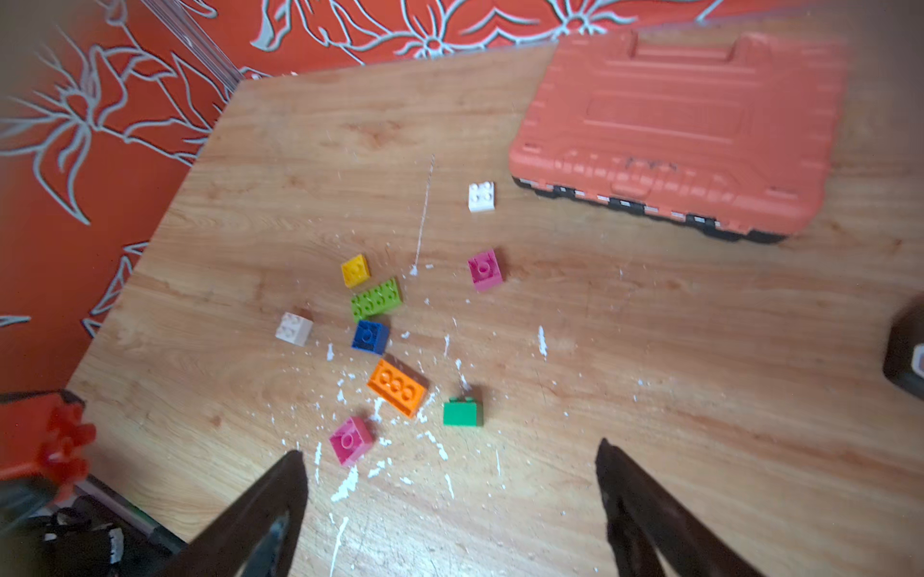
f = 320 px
Work out whether the green brick near 380,299 or the magenta brick near 351,439 is the more distant one. Reply in plain English.
The farther one is the green brick.
gripper aperture needed for the magenta brick near 351,439? Round it. Reply in plain English.
It measures about 0.04 m.
distance camera the blue brick near 370,339
Round it. Reply in plain English.
About 0.37 m from the camera.
distance from the green brick near 380,299 to the magenta brick near 351,439? Round it. Reply in plain English.
Approximately 0.15 m.
